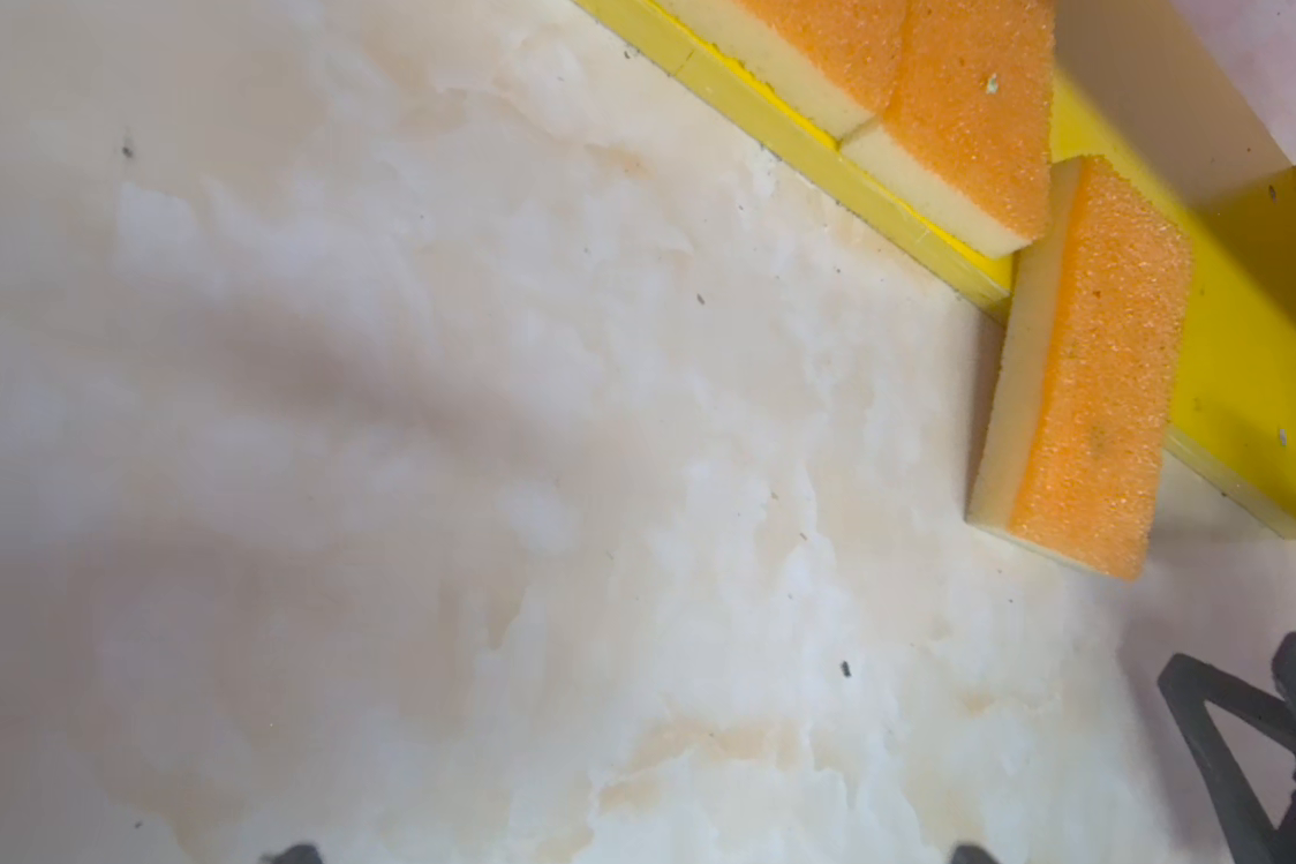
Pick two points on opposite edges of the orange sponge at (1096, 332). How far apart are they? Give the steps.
True size ≈ 12.1 cm
Edges: (1052, 554), (1126, 182)
Size in pixels = √((1126 - 1052)² + (554 - 182)²) = 379 px
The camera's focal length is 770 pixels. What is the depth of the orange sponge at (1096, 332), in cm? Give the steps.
Distance from the camera = focal length × true size / size in pixels = 770 × 12.1 / 379 = 24.6 cm
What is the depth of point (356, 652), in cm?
14.2
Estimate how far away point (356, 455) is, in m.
0.147
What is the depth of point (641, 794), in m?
0.171
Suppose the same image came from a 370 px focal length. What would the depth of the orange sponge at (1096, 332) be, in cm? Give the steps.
Distance from the camera = focal length × true size / size in pixels = 370 × 12.1 / 379 = 11.8 cm
